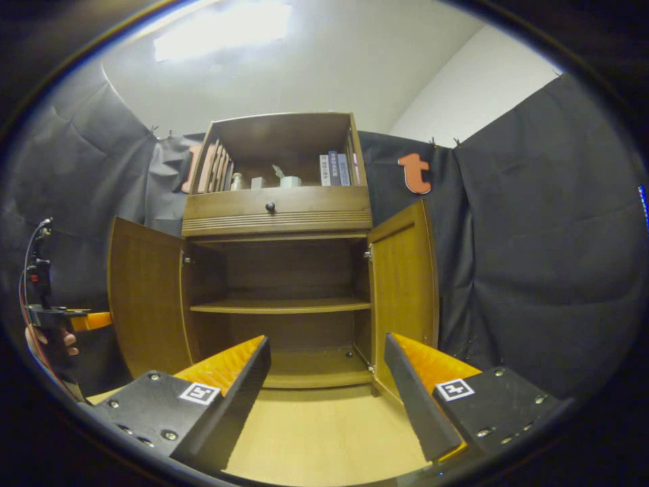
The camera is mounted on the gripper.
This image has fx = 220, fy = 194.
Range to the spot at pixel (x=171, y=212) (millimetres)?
Approximately 814 millimetres.
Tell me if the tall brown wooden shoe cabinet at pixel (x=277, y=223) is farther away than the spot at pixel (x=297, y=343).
No.
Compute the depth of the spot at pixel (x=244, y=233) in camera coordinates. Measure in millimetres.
Approximately 561 millimetres.
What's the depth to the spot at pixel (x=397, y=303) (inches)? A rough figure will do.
Approximately 17 inches.
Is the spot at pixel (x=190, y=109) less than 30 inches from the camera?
No.
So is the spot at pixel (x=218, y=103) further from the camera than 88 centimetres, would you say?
Yes.
